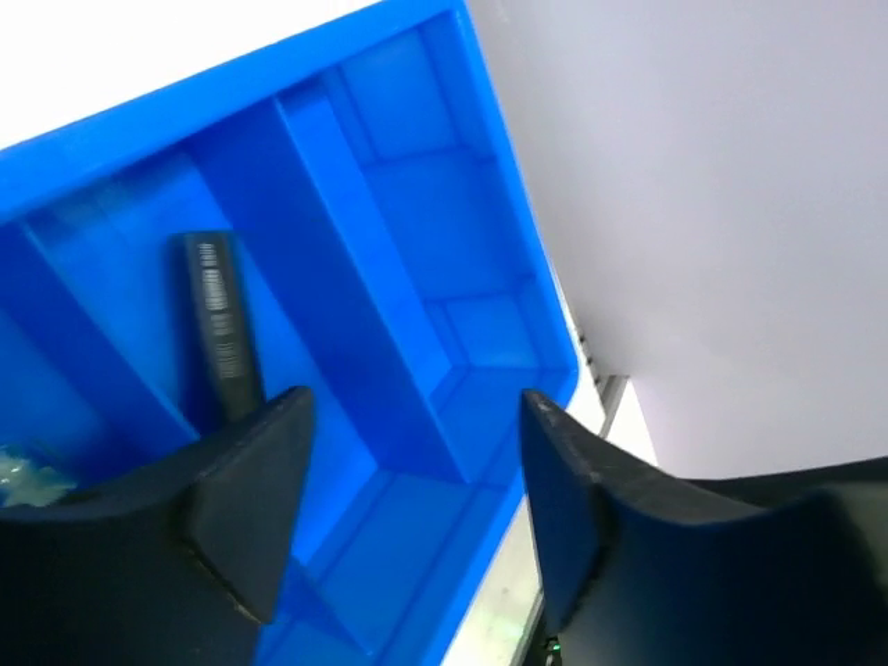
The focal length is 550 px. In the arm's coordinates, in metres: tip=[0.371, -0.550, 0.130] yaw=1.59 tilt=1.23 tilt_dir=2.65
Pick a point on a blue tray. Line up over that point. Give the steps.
Blue tray: pixel (347, 144)
Going straight down, the gripper lands at: (217, 394)
Error right in the picture: about 0.067 m
Error up in the picture: about 0.122 m
Picture right, in the arm's axes = (cos(yaw), sin(yaw)) = (cos(1.59), sin(1.59)) = (-0.019, 1.000)
Picture up, in the arm's axes = (-sin(yaw), cos(yaw)) = (-1.000, -0.019)
Move = error right * picture right + error up * picture up = 0.067 * (-0.019, 1.000) + 0.122 * (-1.000, -0.019) = (-0.123, 0.065) m
New position = tip + move = (0.371, -0.550) + (-0.123, 0.065) = (0.248, -0.485) m
Length of the move = sqrt((-0.123)^2 + 0.065^2) = 0.139 m
Lined up already (within 0.02 m)? 0.139 >= 0.02, so no
